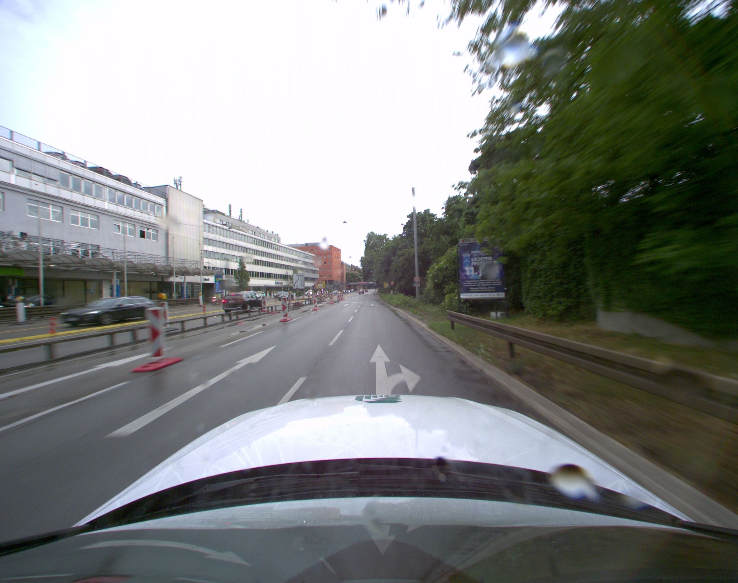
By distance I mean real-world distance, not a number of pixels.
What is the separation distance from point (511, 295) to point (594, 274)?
788 cm

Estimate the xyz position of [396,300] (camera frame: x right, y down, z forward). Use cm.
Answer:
(203, 92, 2503)

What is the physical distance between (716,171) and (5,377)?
11.8 metres

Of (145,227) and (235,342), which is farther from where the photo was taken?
(145,227)

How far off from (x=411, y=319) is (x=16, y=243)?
117 ft

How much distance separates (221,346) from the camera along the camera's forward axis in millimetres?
7968

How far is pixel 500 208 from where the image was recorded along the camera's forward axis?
599 cm

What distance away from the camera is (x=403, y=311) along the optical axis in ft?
63.4

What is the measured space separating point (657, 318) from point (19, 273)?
46708mm

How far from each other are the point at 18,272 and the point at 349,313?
35206mm

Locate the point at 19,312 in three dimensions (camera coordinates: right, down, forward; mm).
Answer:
(-23193, 1439, 18074)

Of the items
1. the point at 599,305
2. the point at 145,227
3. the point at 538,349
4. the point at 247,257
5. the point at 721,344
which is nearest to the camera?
the point at 538,349

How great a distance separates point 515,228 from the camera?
22.0 feet

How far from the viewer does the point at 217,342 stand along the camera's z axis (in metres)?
8.57

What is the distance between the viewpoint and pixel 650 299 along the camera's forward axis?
5.43 metres

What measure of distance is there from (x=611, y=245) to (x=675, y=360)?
316 centimetres

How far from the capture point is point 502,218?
6.16 m

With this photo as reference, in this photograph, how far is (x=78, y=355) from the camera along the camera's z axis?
7146 millimetres

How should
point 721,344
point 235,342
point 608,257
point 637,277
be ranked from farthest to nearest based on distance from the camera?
point 235,342 > point 608,257 > point 637,277 > point 721,344

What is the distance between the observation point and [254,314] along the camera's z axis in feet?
65.4

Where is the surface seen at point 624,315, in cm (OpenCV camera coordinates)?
(559, 57, 617)

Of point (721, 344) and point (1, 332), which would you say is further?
point (1, 332)

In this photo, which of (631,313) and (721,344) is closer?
(721,344)
